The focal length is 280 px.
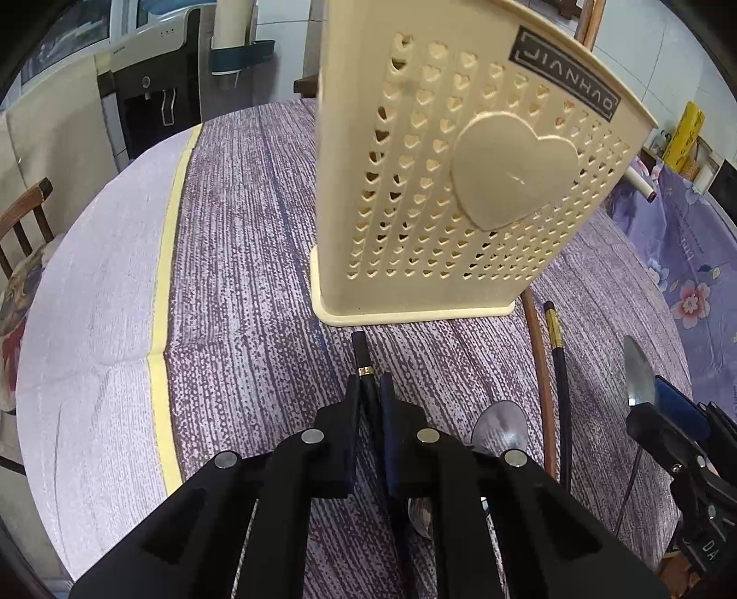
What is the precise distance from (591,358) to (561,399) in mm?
58

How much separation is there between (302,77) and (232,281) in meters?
0.749

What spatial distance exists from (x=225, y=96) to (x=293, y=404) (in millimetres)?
772

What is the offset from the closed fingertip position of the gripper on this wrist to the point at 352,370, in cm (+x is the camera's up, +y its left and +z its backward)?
(0.5, 0.8, -0.6)

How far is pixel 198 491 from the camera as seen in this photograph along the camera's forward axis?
5.1cm

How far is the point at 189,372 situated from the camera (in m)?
0.119

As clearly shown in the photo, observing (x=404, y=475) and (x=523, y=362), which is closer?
(x=404, y=475)

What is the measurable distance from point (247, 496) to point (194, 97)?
2.416ft

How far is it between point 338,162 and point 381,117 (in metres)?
0.019

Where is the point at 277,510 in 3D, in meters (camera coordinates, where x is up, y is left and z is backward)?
(-0.045, 0.021, -0.049)

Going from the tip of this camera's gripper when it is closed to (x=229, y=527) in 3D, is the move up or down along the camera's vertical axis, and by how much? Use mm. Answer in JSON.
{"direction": "down", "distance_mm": 17}

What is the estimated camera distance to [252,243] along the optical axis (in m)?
0.172

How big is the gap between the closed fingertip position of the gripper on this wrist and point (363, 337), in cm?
2.5

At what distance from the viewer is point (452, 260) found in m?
0.121

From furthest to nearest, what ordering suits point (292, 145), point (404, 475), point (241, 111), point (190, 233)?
1. point (241, 111)
2. point (292, 145)
3. point (190, 233)
4. point (404, 475)

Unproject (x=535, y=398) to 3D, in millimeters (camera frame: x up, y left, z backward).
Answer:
(-53, -98, -141)

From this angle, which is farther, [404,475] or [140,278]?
[140,278]

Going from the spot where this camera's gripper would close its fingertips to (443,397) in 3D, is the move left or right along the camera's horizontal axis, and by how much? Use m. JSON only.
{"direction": "right", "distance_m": 0.038}

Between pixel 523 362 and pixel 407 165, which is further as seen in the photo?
pixel 523 362

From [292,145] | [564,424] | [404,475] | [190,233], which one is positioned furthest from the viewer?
[292,145]

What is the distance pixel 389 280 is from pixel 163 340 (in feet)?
0.414

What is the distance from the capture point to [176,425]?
103 millimetres

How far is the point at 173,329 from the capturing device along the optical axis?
13.0 centimetres

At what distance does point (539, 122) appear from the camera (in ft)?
0.204

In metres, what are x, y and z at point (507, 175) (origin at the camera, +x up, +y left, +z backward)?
(0.046, -0.047, -0.080)

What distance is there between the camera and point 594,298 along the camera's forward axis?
206mm

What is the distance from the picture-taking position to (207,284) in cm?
15.0
